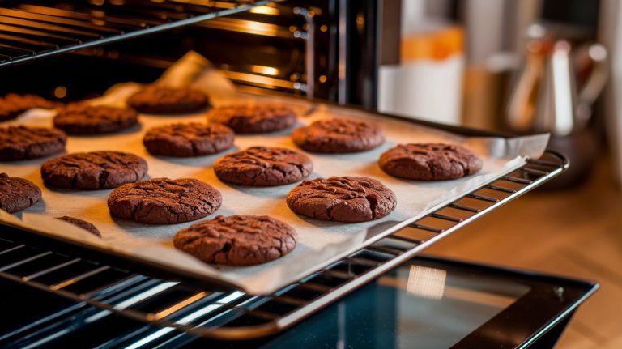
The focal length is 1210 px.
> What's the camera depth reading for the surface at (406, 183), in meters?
0.876 meters
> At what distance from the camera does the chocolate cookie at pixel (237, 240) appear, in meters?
0.726 meters
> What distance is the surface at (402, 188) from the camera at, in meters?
0.868 meters
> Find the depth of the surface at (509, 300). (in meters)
0.845 meters
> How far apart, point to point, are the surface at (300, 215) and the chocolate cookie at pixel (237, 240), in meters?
0.100 meters
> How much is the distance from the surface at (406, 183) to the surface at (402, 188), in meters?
0.010 meters
